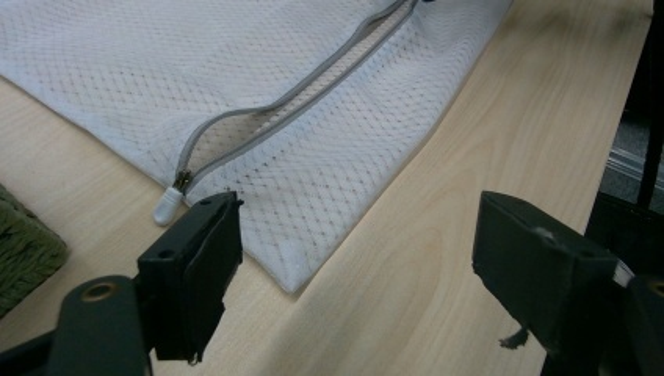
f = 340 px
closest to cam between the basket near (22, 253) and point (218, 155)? basket near (22, 253)
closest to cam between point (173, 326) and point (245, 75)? point (173, 326)
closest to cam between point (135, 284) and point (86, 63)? point (135, 284)
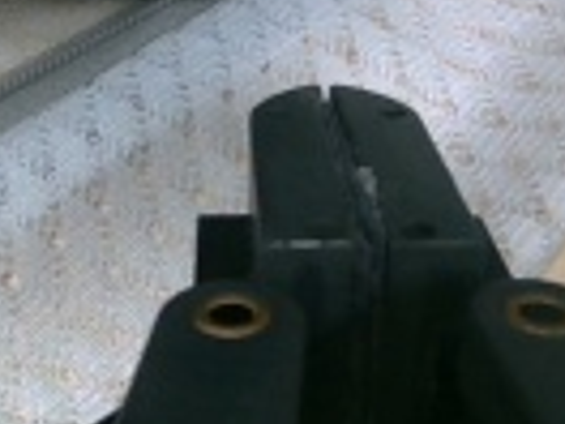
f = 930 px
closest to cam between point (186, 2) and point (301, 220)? point (301, 220)
